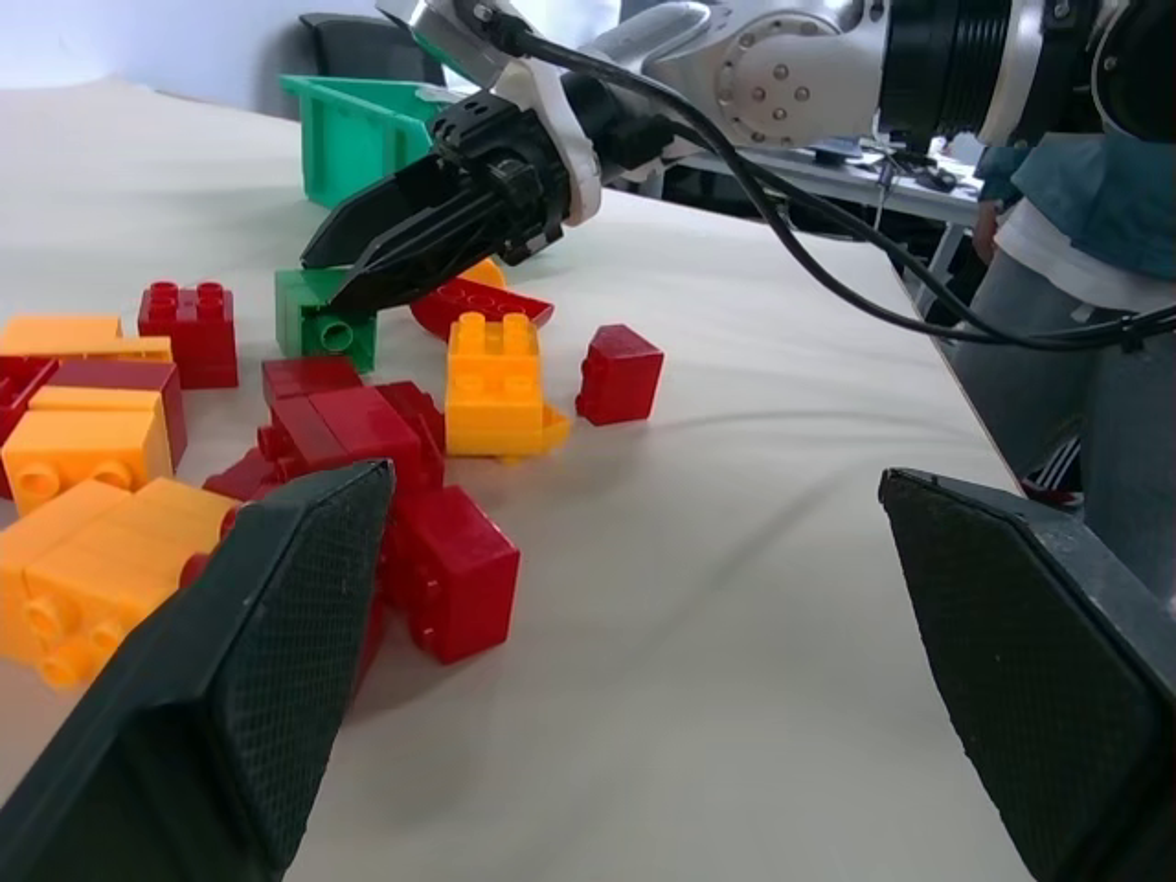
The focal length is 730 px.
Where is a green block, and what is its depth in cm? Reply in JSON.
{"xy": [313, 329], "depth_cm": 24.9}
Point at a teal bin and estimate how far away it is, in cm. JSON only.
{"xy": [364, 127], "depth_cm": 43.5}
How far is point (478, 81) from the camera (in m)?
0.265
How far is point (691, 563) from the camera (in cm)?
22.8
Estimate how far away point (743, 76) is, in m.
0.269
